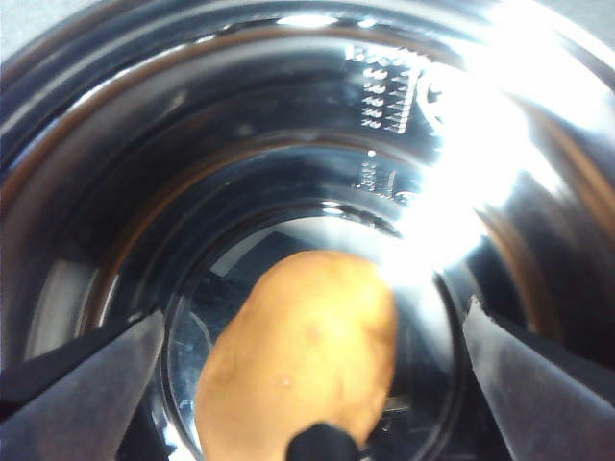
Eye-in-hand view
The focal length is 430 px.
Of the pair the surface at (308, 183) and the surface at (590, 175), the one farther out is the surface at (308, 183).
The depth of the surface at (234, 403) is 129 mm.
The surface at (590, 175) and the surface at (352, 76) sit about 77 mm from each other.
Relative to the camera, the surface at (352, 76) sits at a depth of 144 mm.
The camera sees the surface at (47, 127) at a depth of 125 mm.
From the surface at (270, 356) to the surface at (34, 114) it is 96 mm.
